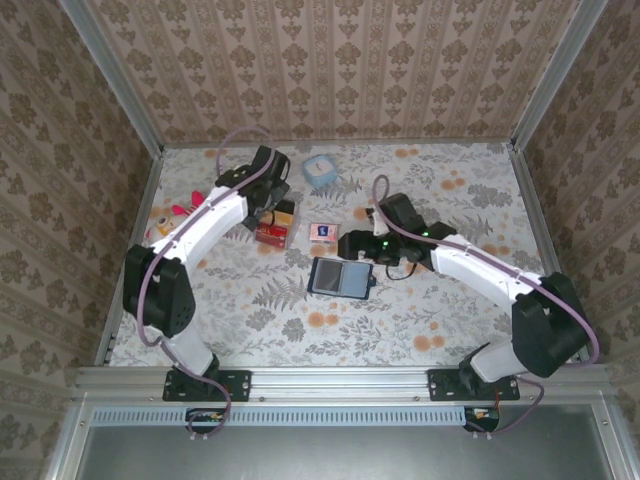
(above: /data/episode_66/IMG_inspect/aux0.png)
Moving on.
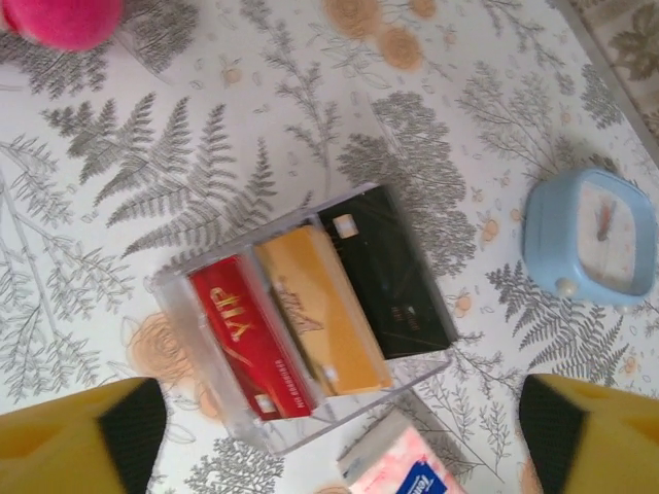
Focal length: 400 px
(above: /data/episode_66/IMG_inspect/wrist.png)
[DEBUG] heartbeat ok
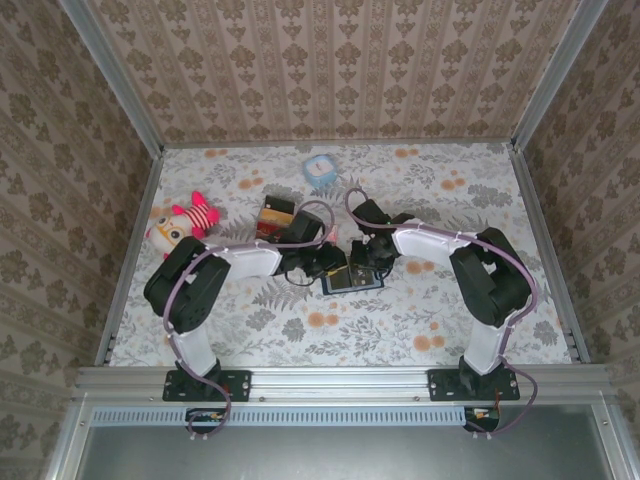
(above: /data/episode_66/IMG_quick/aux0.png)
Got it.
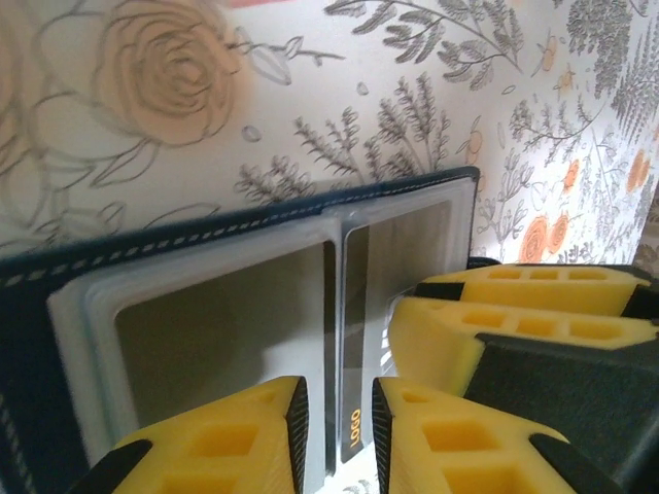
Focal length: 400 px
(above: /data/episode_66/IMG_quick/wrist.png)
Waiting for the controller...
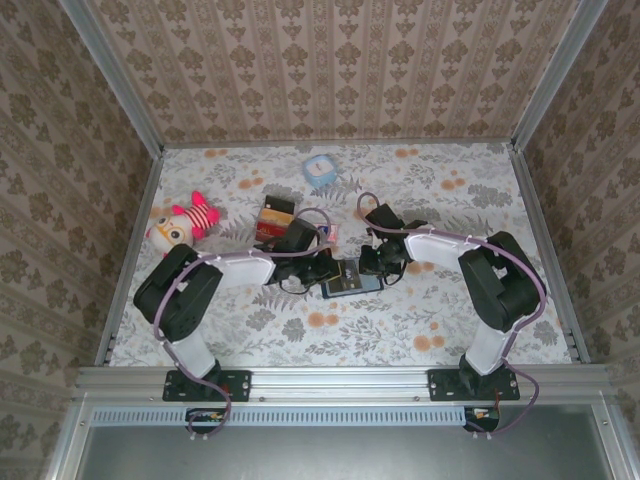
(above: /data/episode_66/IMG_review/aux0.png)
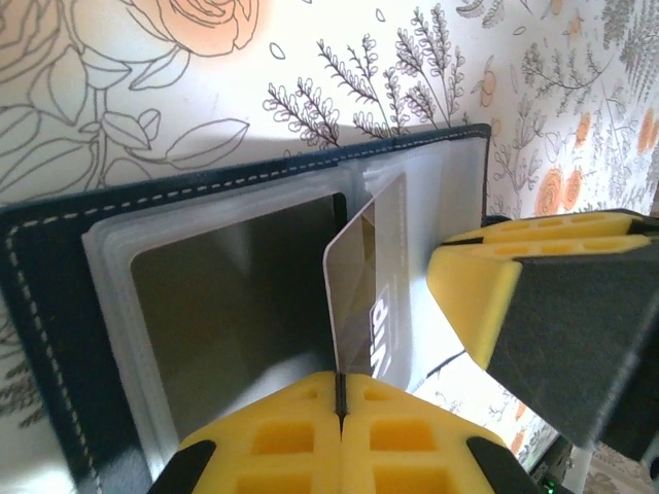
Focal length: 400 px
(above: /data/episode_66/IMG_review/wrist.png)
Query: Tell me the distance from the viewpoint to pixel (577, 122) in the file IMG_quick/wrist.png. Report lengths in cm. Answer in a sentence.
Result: The depth at pixel (577, 122) in the file IMG_quick/wrist.png is 23.2 centimetres.
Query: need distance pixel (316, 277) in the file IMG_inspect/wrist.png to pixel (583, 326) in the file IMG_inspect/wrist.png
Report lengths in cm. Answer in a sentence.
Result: The distance of pixel (316, 277) in the file IMG_inspect/wrist.png from pixel (583, 326) in the file IMG_inspect/wrist.png is about 25.3 centimetres.
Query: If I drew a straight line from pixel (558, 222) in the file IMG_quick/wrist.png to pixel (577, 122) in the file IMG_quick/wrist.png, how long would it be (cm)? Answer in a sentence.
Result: The distance separating pixel (558, 222) in the file IMG_quick/wrist.png and pixel (577, 122) in the file IMG_quick/wrist.png is roughly 6.2 centimetres.
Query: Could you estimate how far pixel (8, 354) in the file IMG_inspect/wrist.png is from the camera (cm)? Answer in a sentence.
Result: The camera is separated from pixel (8, 354) in the file IMG_inspect/wrist.png by 19.7 centimetres.
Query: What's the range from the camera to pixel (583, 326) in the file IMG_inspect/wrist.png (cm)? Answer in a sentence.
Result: Seen from the camera, pixel (583, 326) in the file IMG_inspect/wrist.png lies at a depth of 32.2 centimetres.
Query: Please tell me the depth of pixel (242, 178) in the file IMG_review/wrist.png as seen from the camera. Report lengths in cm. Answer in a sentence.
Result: Pixel (242, 178) in the file IMG_review/wrist.png sits 9.3 centimetres from the camera.
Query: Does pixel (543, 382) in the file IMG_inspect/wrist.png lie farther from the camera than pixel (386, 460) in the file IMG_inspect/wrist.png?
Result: no
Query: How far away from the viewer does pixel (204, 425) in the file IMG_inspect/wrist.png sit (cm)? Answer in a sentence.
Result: The camera sees pixel (204, 425) in the file IMG_inspect/wrist.png at a depth of 22.6 centimetres.
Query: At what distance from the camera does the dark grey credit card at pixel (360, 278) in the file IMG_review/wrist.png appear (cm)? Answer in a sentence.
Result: From the look of it, the dark grey credit card at pixel (360, 278) in the file IMG_review/wrist.png is 11.0 centimetres from the camera.
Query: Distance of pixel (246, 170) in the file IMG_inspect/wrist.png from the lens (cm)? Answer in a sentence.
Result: Pixel (246, 170) in the file IMG_inspect/wrist.png has a depth from the camera of 23.7 centimetres.
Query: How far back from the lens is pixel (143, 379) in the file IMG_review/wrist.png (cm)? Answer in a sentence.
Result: From the lens, pixel (143, 379) in the file IMG_review/wrist.png is about 8.3 centimetres away.
